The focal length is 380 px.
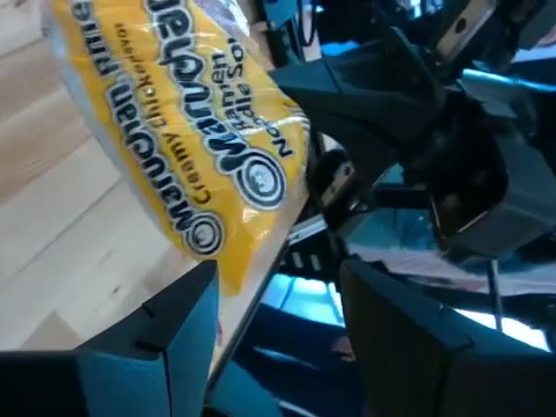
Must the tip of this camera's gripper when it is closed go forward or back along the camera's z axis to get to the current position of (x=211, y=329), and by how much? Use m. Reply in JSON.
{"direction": "back", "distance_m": 0.018}

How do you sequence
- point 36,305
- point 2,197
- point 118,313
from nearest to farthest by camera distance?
point 2,197
point 36,305
point 118,313

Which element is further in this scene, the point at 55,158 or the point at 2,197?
the point at 55,158

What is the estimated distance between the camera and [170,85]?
140 millimetres

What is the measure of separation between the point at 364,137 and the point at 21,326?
26.5 centimetres

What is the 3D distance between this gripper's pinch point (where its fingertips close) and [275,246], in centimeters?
50.7

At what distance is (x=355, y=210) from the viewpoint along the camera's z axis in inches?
10.20

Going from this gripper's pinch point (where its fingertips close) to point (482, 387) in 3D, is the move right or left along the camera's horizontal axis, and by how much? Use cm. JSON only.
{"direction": "right", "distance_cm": 2.8}

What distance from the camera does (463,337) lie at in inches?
2.56

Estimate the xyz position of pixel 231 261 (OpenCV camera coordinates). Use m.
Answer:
(-0.017, 0.019, 0.133)

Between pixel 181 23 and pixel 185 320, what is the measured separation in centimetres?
12.1

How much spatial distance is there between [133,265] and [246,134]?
0.25m

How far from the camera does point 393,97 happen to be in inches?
7.44

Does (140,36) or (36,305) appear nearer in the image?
(140,36)

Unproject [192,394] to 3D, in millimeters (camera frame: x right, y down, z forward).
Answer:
(-18, 38, 75)

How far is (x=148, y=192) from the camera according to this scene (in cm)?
13.3

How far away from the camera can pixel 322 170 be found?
0.928ft

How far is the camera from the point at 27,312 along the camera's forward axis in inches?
10.05

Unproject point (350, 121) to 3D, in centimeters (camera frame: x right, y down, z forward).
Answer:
(3.6, -4.5, 19.7)

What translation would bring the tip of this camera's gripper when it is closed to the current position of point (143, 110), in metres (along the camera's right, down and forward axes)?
(-0.050, -0.057, 0.025)

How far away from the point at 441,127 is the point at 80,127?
257 millimetres

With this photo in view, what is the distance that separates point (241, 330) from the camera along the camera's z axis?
20.83 inches

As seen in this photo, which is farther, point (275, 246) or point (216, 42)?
point (275, 246)

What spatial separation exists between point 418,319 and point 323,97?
0.14 meters

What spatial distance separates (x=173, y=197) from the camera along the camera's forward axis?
133 millimetres

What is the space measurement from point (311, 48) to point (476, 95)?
19.12 inches

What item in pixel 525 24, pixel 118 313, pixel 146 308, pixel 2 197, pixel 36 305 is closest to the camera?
pixel 146 308
